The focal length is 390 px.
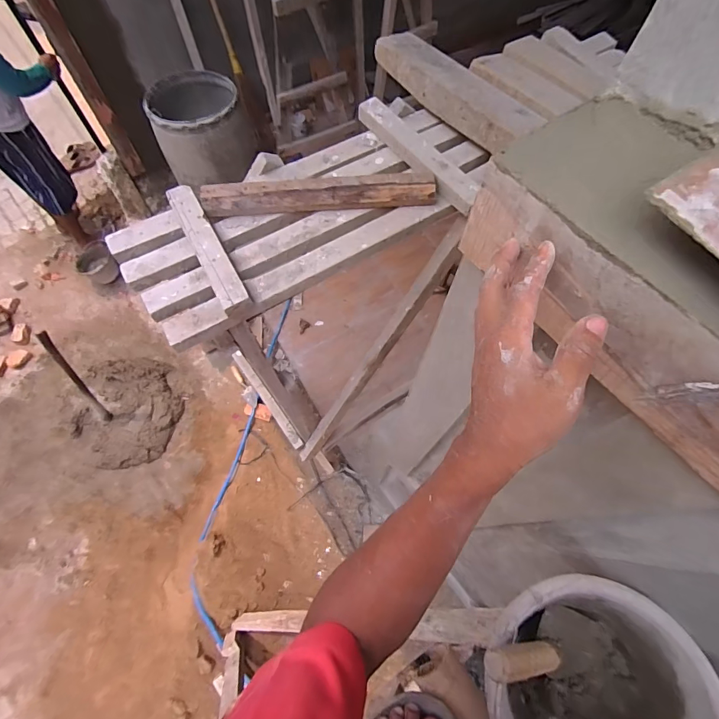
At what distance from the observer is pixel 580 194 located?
0.265m

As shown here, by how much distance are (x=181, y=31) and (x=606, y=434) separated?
2705 mm

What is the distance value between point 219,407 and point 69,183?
1517 mm

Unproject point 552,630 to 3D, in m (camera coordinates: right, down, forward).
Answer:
(0.274, 0.384, 0.558)

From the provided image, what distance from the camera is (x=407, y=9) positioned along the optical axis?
2145 millimetres

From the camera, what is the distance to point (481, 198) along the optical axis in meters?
0.315

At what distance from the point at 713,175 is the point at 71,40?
2685 mm

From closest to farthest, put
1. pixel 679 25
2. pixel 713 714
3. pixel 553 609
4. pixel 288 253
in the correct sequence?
pixel 679 25 < pixel 713 714 < pixel 553 609 < pixel 288 253

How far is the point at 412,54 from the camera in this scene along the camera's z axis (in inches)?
35.76

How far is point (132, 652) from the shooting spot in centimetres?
160.6

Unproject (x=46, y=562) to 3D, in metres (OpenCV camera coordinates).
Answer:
(-1.445, 0.938, 1.812)

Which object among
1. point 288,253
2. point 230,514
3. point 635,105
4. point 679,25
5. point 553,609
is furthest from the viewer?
point 230,514

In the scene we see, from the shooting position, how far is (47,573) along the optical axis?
5.932ft

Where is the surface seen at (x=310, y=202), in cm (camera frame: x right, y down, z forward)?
(-10.4, -33.2, 83.0)

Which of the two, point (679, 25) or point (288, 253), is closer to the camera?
point (679, 25)

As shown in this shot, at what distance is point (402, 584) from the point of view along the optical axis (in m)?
0.301

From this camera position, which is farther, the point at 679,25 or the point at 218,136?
the point at 218,136

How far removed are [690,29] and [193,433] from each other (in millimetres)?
2265

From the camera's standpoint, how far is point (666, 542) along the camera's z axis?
0.406m

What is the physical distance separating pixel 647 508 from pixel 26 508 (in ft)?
7.924

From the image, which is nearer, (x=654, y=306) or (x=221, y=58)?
(x=654, y=306)

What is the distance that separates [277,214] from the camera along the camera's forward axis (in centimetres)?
83.4

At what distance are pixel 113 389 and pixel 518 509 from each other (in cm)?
221.7
